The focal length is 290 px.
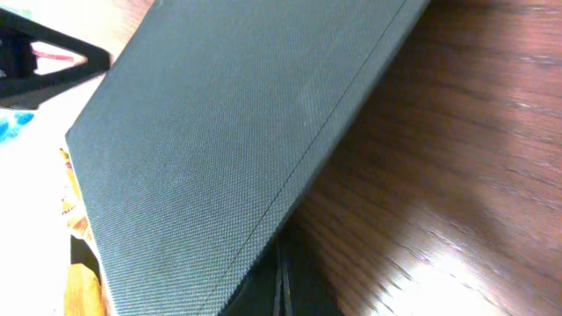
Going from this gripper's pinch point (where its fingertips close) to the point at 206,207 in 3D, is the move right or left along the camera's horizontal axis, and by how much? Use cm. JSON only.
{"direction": "left", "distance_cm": 2.5}

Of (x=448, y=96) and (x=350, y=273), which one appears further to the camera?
(x=350, y=273)

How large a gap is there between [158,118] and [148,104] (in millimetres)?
16

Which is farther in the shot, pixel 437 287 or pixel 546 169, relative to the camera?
pixel 437 287

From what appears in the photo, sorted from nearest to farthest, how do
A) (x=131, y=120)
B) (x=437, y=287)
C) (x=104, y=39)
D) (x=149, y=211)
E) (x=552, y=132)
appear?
1. (x=552, y=132)
2. (x=437, y=287)
3. (x=149, y=211)
4. (x=131, y=120)
5. (x=104, y=39)

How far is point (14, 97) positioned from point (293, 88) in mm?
209

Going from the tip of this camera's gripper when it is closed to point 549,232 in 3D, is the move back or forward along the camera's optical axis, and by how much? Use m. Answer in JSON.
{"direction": "back", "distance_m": 0.020}

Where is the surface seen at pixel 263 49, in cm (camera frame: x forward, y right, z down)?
(11.4, -0.6, -4.3)

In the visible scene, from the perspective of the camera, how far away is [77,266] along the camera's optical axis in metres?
0.226

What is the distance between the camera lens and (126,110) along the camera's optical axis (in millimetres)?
158

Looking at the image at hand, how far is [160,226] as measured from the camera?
0.110 m

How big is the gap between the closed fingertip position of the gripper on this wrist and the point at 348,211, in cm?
4.3

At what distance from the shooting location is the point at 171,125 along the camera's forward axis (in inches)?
5.13

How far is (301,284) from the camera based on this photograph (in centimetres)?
6.6

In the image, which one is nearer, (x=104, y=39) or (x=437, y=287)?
(x=437, y=287)

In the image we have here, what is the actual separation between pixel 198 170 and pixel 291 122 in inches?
1.67

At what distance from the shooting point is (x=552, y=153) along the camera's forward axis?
0.074 metres

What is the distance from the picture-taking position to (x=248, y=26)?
0.408 feet

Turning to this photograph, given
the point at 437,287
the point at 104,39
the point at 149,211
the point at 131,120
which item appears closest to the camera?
the point at 437,287

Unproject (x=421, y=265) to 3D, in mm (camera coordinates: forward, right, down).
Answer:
(100, 51, 39)

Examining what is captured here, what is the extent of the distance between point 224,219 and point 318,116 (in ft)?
0.149

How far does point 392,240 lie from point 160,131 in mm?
111

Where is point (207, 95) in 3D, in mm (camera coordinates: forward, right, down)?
(124, -31, -27)

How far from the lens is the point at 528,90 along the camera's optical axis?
0.253 ft

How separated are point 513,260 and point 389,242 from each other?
38mm

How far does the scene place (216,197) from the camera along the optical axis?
0.100m

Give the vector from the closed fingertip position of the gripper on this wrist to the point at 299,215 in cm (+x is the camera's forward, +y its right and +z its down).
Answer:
(5.0, 1.1, -0.5)
